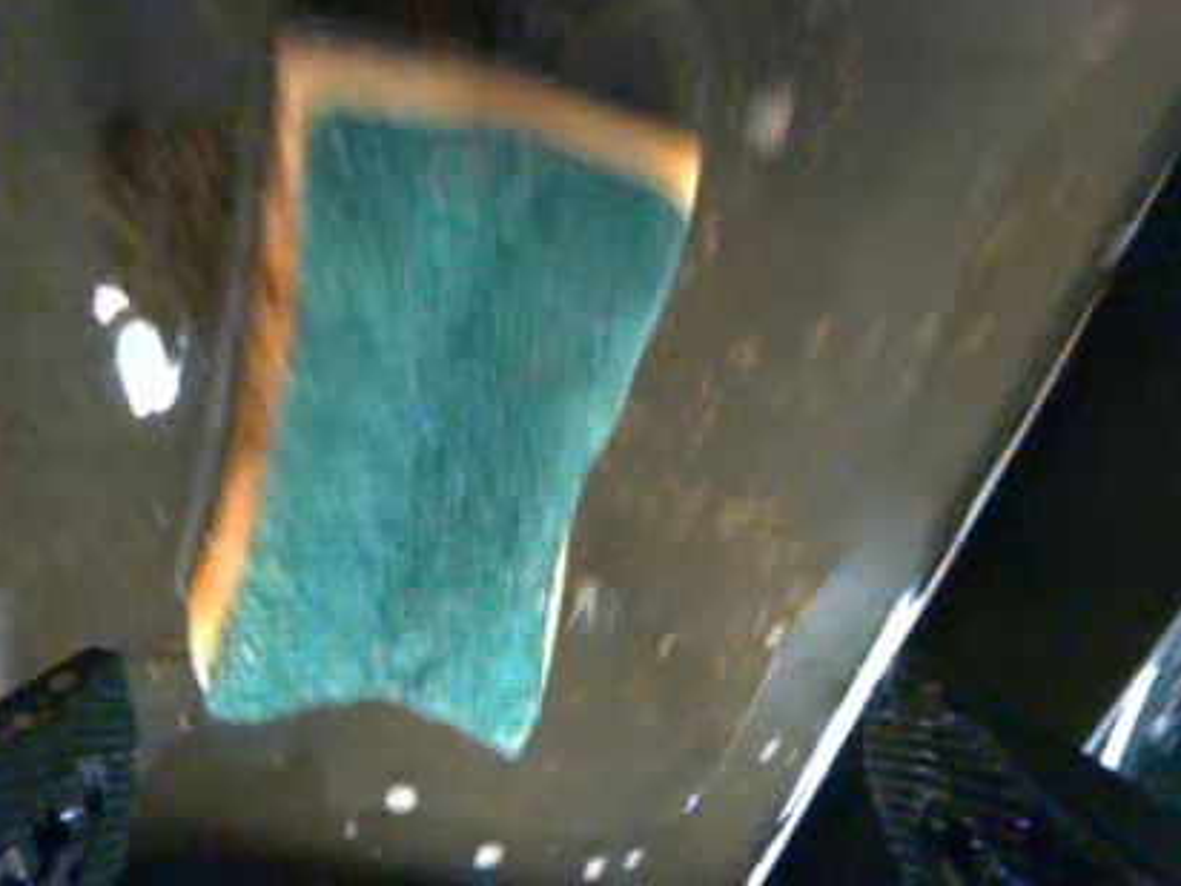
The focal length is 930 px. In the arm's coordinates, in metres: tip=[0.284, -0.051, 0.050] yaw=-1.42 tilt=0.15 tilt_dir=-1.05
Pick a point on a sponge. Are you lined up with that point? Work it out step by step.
Sponge: at (422, 460)
Spot straight below the gripper: (461, 527)
Error right in the image ≈ -0.004 m
Error up in the image ≈ 0.011 m
Image right, in the arm's axes = (cos(yaw), sin(yaw)) = (cos(-1.42), sin(-1.42)) = (0.150, -0.989)
Image up, in the arm's axes = (-sin(yaw), cos(yaw)) = (0.989, 0.150)
Move = error right × image right + error up × image up = -0.004 × (0.150, -0.989) + 0.011 × (0.989, 0.150) = (0.010, 0.006) m
Goal = tip + move = (0.284, -0.051) + (0.010, 0.006) = (0.294, -0.045) m
Length of the move = √(0.010² + 0.006²) = 0.012 m
Lined up (within 0.02 m)? 0.012 < 0.02, so yes
